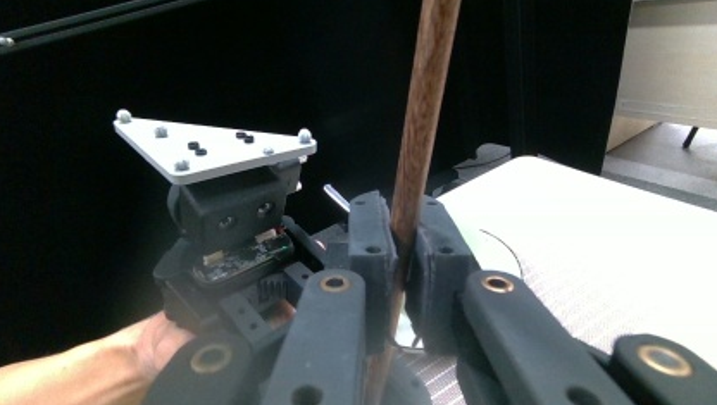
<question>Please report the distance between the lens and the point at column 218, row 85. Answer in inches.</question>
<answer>43.6 inches</answer>
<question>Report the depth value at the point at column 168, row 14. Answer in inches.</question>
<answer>38.4 inches</answer>
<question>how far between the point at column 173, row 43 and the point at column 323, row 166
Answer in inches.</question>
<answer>23.9 inches</answer>
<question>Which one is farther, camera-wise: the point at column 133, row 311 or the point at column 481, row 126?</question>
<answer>the point at column 481, row 126</answer>
